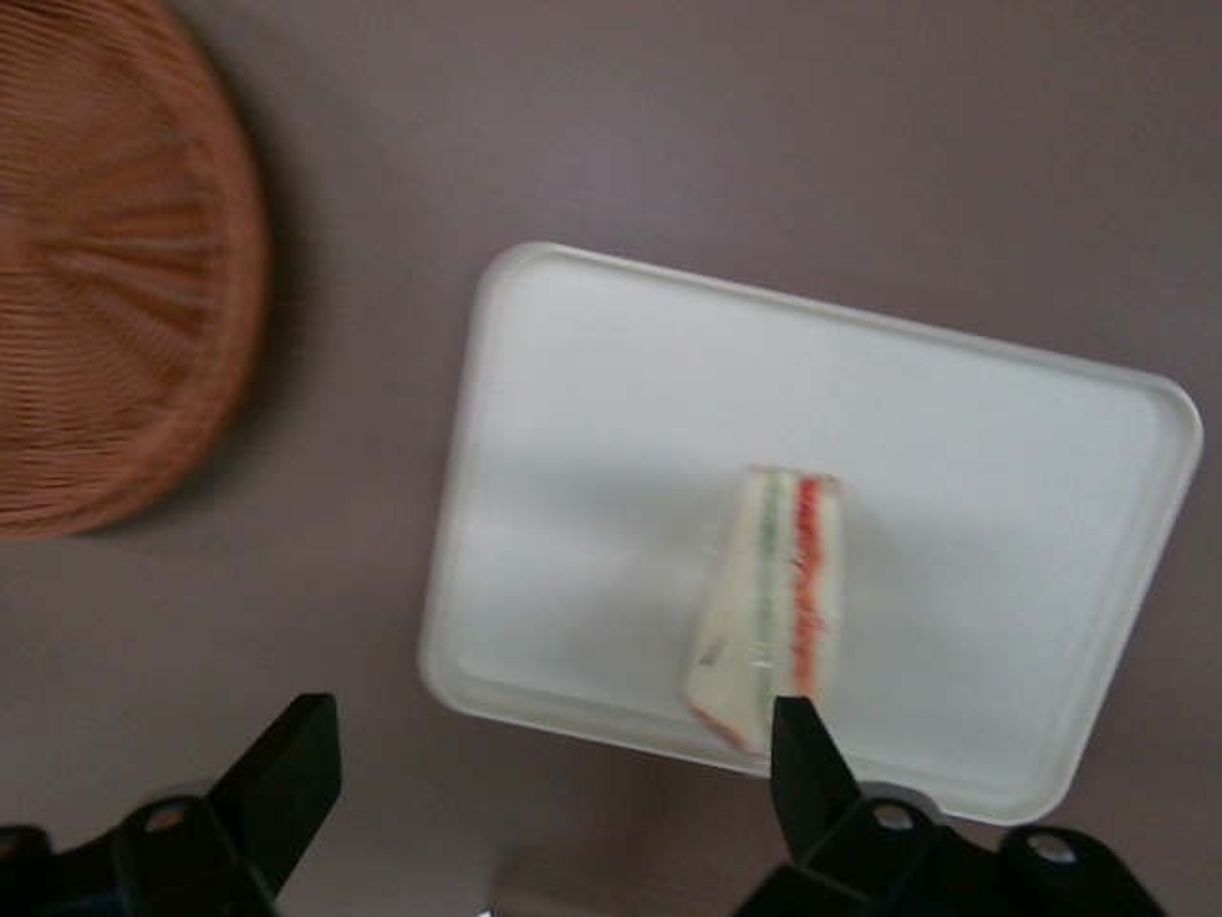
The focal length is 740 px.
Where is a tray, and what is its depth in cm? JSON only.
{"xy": [575, 480], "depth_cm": 40.3}
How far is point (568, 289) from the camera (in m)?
0.381
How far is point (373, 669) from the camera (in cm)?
43.4
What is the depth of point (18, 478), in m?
0.387
